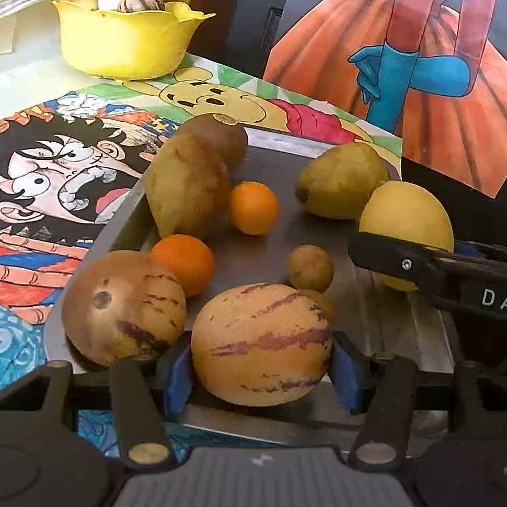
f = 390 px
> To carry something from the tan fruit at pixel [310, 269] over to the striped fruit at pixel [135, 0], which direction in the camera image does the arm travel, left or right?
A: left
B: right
A
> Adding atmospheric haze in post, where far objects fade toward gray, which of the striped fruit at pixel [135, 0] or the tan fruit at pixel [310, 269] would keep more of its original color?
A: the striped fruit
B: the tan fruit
B
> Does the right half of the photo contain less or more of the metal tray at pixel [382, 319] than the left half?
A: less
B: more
B
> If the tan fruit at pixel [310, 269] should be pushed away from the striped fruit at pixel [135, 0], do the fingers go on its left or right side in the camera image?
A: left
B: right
A
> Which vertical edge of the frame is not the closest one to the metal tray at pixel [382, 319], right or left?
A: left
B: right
A
